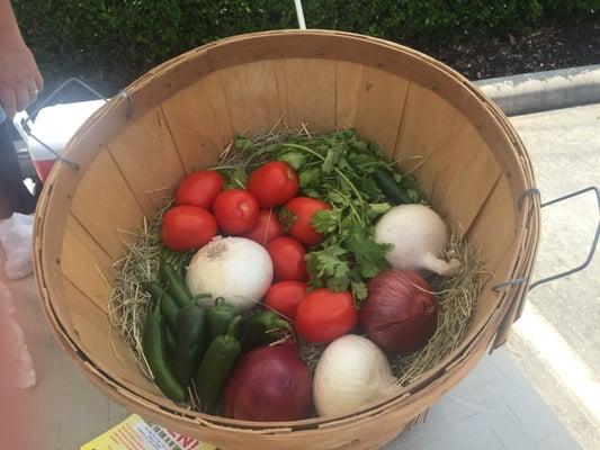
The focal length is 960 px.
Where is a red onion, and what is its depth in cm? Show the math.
Position in the image: (268, 386)
Edge pixels: (222, 402), (307, 372)
Apparent size = sqrt((307 - 222)**2 + (402 - 372)**2) = 90 px
Physical size ~ 7.9 cm
Depth = focal length * physical size / apparent size = 960 * 7.9 / 90 = 84.3 cm
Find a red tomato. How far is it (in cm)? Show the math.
Position in the image: (325, 315)
Edge pixels: (296, 326), (354, 305)
Apparent size = sqrt((354 - 296)**2 + (326 - 305)**2) = 62 px
Physical size ~ 5.7 cm
Depth = focal length * physical size / apparent size = 960 * 5.7 / 62 = 88.3 cm
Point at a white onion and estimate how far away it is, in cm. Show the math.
Position in the image: (415, 240)
Edge pixels: (384, 214), (455, 273)
Apparent size = sqrt((455 - 384)**2 + (273 - 214)**2) = 92 px
Physical size ~ 9.2 cm
Depth = focal length * physical size / apparent size = 960 * 9.2 / 92 = 96.0 cm
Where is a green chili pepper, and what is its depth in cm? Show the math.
Position in the image: (160, 356)
Edge pixels: (154, 303), (173, 401)
Apparent size = sqrt((173 - 154)**2 + (401 - 303)**2) = 100 px
Physical size ~ 9.2 cm
Depth = focal length * physical size / apparent size = 960 * 9.2 / 100 = 88.3 cm
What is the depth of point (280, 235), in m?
1.008
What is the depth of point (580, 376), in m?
1.159
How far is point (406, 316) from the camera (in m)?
0.876
